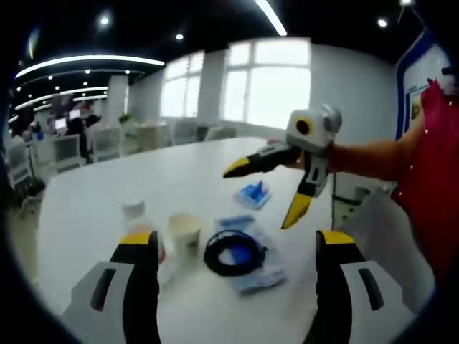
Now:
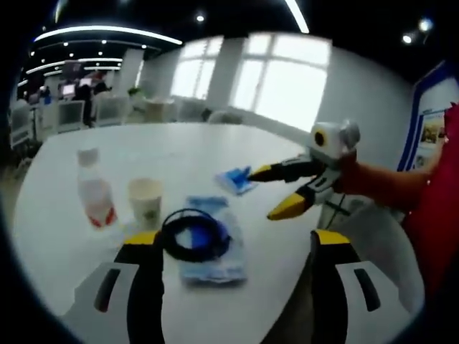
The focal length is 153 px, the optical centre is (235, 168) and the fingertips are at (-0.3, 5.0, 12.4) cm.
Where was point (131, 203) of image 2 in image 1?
[173, 239]
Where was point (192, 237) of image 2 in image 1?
[233, 255]
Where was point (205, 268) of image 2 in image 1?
[253, 277]
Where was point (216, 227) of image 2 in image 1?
[253, 242]
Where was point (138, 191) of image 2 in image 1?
[179, 227]
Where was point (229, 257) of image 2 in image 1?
[269, 264]
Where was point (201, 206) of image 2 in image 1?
[231, 226]
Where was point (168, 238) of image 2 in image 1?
[212, 260]
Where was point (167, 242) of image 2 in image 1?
[211, 263]
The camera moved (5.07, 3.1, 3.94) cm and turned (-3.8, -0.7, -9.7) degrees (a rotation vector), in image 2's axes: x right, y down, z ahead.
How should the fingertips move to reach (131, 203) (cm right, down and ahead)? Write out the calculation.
Same point in image 1: (173, 239)
Lens distortion: too large to triangulate
Estimated depth: about 21.2 cm
Right of the camera: about -17.7 cm
Down from the camera: about 5.8 cm
From the fingertips = (right, down, depth) - fingertips = (-17.7, 5.8, 21.2) - (-0.3, 5.0, 12.4) = (-17.4, 0.8, 8.8) cm
Is that point where the fingertips would close? no
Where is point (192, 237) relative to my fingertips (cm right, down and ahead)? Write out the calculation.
Same point in image 1: (233, 255)
Lens distortion: too large to triangulate
Estimated depth: about 25.5 cm
Right of the camera: about -7.9 cm
Down from the camera: about 12.7 cm
From the fingertips = (right, down, depth) - fingertips = (-7.9, 12.7, 25.5) - (-0.3, 5.0, 12.4) = (-7.6, 7.7, 13.1) cm
Is that point where the fingertips would close? no
